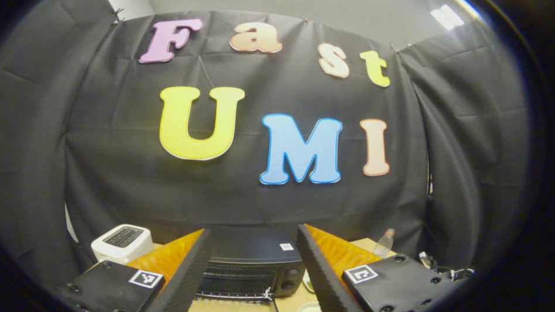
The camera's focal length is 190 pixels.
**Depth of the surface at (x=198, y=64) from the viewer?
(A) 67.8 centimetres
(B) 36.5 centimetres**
(A)

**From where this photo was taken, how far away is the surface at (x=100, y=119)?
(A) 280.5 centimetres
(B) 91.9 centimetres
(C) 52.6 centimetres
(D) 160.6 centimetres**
(C)

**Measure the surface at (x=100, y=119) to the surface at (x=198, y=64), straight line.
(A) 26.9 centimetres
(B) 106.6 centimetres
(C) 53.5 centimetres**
(C)

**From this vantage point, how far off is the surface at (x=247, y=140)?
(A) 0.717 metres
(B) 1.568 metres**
(A)

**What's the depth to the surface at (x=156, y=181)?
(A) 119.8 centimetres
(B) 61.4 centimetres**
(B)

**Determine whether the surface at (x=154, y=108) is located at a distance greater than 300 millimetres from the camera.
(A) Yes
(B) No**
(A)

